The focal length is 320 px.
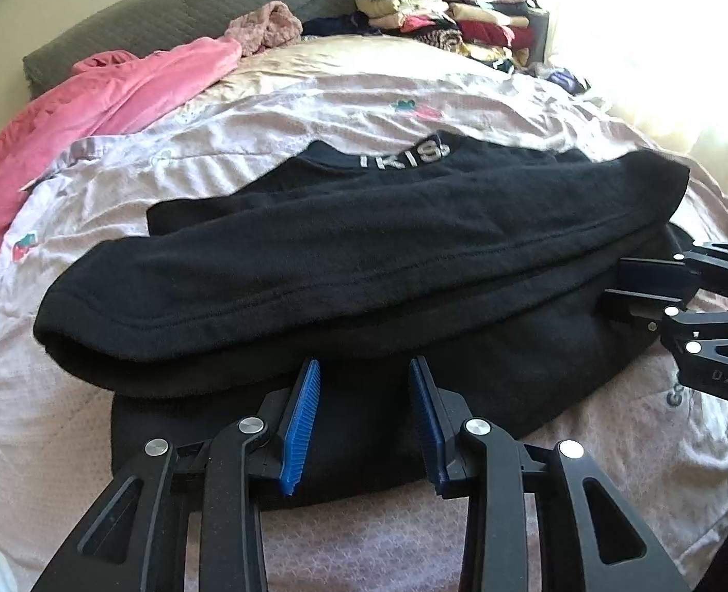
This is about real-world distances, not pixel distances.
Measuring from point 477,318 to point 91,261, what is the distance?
0.177 meters

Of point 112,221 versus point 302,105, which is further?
point 302,105

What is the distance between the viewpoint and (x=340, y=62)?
684 mm

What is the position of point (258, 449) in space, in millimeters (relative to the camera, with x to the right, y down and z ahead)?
(-26, 38, 68)

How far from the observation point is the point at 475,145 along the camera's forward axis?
10.56 inches

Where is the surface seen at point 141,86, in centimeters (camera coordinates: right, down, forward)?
(-51.7, -48.5, 48.1)

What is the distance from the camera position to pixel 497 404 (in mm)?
115

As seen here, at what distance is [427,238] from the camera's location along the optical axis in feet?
0.452

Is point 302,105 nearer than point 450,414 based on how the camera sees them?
No

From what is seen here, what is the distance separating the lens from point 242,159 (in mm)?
270

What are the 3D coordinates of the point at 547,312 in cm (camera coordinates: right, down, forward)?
(8.8, 0.8, 13.5)

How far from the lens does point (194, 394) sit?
105 millimetres

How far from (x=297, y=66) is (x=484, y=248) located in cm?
84.0

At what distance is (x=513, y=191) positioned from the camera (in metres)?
0.162

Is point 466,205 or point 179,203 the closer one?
point 466,205

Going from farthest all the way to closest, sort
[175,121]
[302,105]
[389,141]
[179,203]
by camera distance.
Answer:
1. [175,121]
2. [302,105]
3. [389,141]
4. [179,203]

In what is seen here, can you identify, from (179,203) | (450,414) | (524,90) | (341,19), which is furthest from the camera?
(341,19)

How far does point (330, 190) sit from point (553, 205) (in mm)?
150

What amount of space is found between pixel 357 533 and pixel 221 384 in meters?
0.079

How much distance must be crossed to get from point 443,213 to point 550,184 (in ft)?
0.295

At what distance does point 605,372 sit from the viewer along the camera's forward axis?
12.5 cm

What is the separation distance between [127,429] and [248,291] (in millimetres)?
81

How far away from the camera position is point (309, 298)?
118mm
